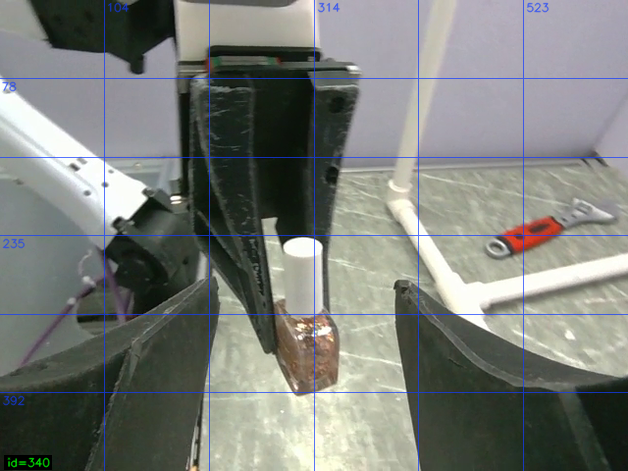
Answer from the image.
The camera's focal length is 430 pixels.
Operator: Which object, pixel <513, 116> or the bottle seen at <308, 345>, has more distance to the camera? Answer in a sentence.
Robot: Pixel <513, 116> is further.
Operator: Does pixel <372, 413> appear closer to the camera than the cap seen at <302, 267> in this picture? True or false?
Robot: false
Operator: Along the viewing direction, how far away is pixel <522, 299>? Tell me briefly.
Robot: 545 mm.
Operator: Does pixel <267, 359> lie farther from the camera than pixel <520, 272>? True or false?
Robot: false
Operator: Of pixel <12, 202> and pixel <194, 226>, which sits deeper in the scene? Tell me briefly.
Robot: Farther: pixel <12, 202>
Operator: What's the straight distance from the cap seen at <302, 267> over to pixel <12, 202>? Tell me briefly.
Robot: About 652 mm, straight-line.
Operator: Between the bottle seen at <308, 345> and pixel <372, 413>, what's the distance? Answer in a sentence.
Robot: They're about 304 mm apart.
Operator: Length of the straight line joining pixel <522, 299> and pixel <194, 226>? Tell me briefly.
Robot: roughly 470 mm
